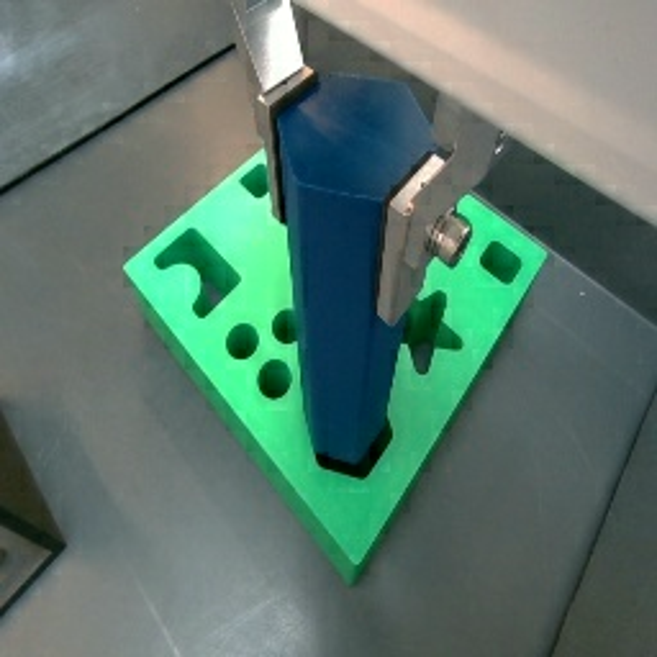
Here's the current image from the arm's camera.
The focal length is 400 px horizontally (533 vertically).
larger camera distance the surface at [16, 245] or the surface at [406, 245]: The surface at [16, 245]
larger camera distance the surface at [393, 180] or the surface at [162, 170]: The surface at [162, 170]
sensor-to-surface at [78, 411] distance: 303 mm
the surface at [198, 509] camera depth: 273 mm
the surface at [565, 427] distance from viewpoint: 301 mm
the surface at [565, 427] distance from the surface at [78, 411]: 371 mm
